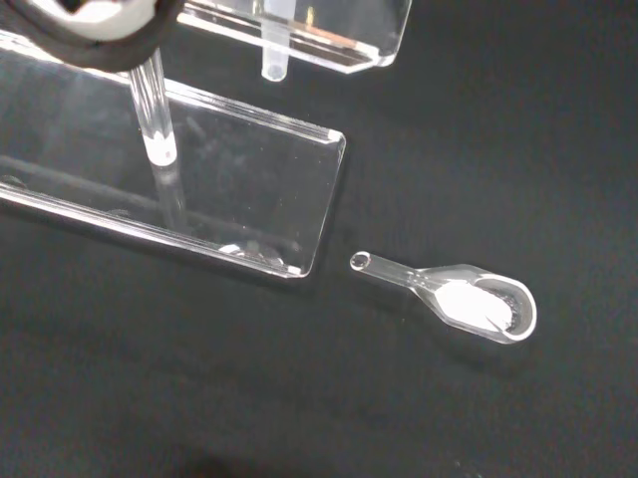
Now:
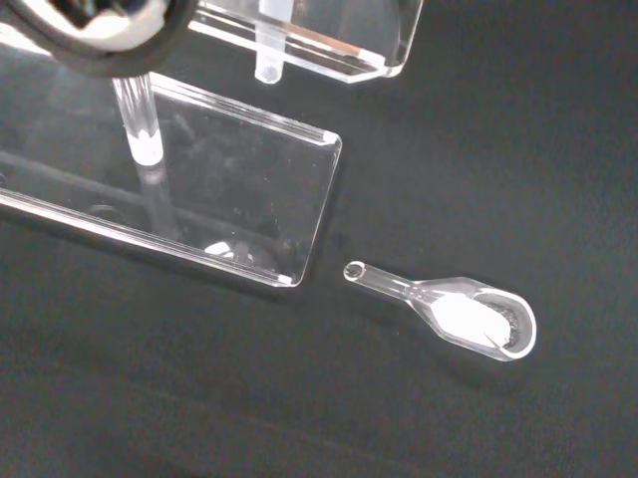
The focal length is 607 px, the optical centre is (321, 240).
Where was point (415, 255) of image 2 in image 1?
[418, 245]
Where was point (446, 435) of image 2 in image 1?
[451, 415]
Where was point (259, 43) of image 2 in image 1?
[265, 39]
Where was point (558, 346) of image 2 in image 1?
[558, 329]
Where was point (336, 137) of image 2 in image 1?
[340, 136]
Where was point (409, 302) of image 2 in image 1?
[413, 289]
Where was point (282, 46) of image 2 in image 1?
[286, 41]
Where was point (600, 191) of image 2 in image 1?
[595, 181]
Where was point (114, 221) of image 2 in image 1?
[130, 218]
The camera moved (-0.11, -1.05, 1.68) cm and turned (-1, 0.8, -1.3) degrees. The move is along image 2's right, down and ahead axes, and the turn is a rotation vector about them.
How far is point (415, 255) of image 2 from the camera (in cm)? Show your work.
Same point in image 1: (418, 245)
Lens distortion: small
With the camera's turn undone = (418, 245) rotated by (1, -0.8, 1.3) degrees = (409, 237)
Parallax in y = 237 - 255 = -18 px
Pixels from centre = 237 - 240 = -3 px
Depth = (focal length × move down - pixels from centre × move ahead) / parallax = (607 × (-1.05) - (-3) × 1.68) / (-18) = (-637.35 - (-5.04)) / (-18) = -632.31 / (-18) = 35.1 cm
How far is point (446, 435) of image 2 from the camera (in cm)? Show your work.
Same point in image 1: (451, 415)
Lens distortion: small
With the camera's turn undone = (451, 415) rotated by (1, -0.8, 1.3) degrees = (438, 406)
Parallax in y = 406 - 435 = -29 px
Pixels from centre = 406 - 240 = 166 px
Depth = (focal length × move down - pixels from centre × move ahead) / parallax = (607 × (-1.05) - 166 × 1.68) / (-29) = (-637.35 - 278.88) / (-29) = -916.23 / (-29) = 31.6 cm
